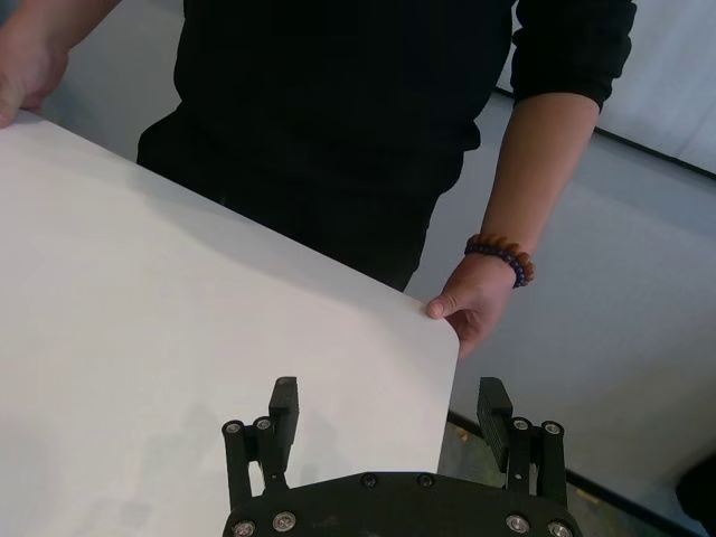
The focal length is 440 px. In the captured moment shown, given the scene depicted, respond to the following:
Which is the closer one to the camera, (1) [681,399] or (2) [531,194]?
(2) [531,194]

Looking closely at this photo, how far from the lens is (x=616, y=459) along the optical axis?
1.39 metres

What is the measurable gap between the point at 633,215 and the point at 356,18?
1012mm

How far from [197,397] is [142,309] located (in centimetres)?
8.9

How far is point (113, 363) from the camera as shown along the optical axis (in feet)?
0.87

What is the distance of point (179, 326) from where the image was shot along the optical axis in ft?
1.02

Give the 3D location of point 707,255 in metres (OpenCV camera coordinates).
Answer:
(0.879, -0.039, 1.098)

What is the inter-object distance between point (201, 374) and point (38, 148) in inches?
14.04

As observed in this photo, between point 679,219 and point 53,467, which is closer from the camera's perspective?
point 53,467

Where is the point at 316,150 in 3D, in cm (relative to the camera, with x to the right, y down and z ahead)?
(-4.5, -13.0, 47.7)

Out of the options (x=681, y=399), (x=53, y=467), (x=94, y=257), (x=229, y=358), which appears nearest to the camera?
(x=53, y=467)

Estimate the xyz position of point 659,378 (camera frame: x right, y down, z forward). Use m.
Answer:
(0.862, 0.308, 1.249)

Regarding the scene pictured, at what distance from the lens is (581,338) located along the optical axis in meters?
1.28

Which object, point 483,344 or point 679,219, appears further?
point 483,344

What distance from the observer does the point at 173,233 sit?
0.41 m

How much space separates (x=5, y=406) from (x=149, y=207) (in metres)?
0.25

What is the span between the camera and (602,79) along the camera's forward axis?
1.537ft

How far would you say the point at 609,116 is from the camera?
1.04 m

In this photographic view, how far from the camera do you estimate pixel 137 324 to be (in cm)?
29.7

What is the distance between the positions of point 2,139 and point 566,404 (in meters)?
1.48

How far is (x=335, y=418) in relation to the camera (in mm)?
287

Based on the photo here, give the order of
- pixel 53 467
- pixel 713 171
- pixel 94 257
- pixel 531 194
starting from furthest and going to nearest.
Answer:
pixel 713 171
pixel 531 194
pixel 94 257
pixel 53 467

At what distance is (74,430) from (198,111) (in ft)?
1.25
